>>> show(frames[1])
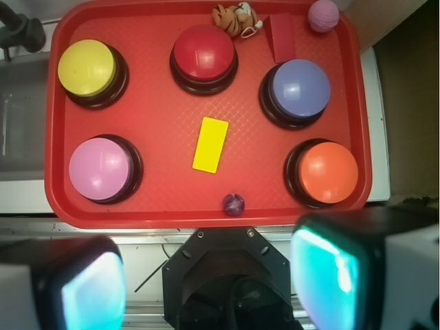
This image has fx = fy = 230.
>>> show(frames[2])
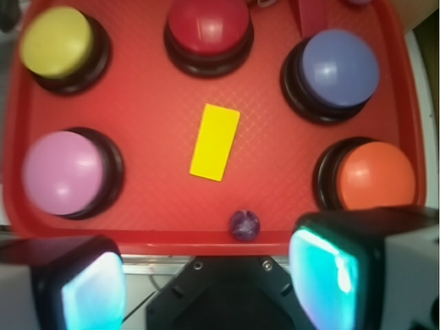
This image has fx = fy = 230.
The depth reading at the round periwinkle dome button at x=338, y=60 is 18.2 cm.
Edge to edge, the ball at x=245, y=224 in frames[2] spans 2.4 cm.
